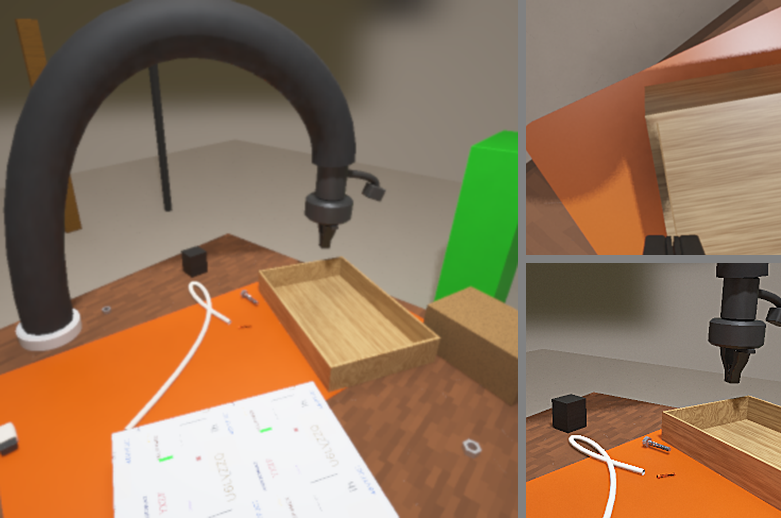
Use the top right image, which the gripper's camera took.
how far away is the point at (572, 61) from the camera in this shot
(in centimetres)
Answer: 108.6
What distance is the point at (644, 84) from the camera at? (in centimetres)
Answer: 15.8
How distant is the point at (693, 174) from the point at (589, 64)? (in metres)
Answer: 0.982
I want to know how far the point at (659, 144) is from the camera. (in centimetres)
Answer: 12.4
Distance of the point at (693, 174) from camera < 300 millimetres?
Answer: yes
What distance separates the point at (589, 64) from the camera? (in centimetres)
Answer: 109.2
